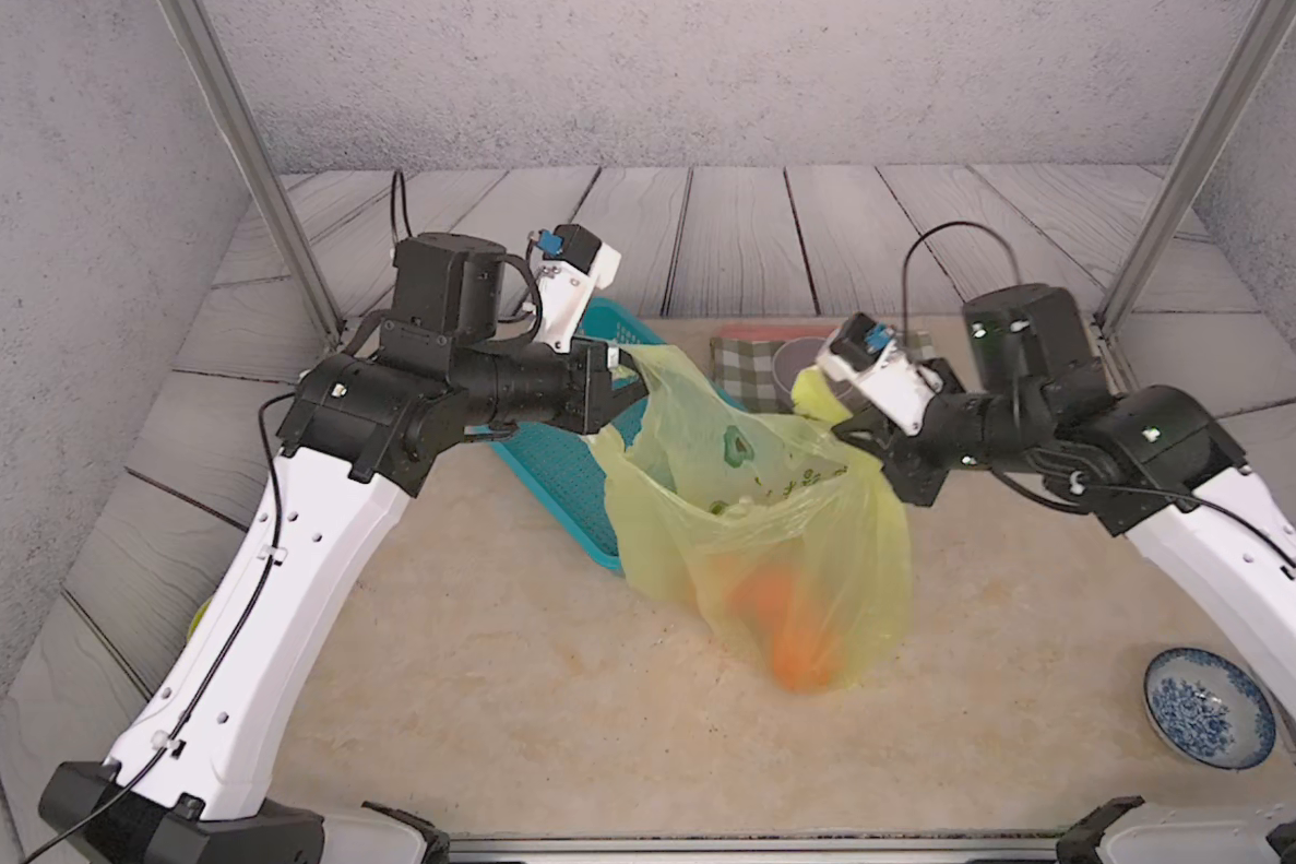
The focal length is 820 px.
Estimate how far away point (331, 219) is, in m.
1.14
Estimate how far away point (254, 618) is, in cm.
41.4
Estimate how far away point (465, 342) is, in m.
0.53
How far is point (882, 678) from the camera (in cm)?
88.4
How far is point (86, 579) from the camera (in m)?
0.75
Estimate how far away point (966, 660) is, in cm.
89.9
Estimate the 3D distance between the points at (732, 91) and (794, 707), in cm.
70.8
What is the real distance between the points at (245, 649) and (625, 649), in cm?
55.0
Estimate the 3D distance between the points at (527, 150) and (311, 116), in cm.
26.4
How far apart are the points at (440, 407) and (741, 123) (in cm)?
68.6
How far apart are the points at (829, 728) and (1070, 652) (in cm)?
28.5
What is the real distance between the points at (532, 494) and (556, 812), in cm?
32.1
